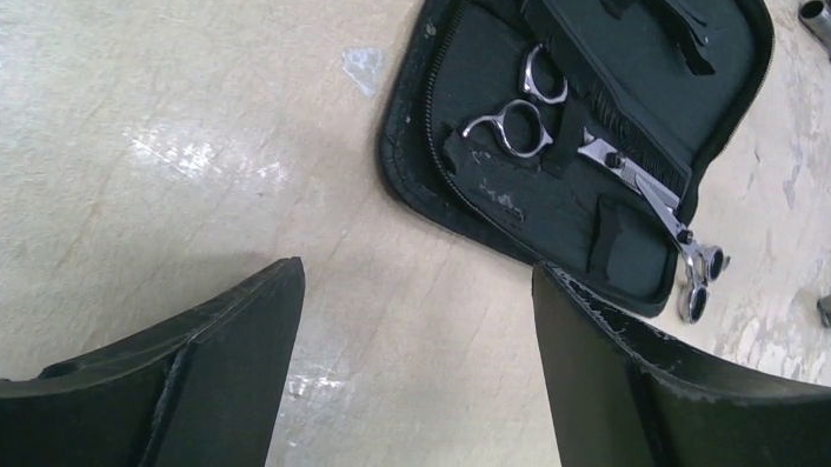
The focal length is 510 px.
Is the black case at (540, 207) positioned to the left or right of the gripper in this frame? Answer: From what I can see, right.
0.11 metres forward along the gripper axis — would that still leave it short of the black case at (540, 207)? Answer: Nope.
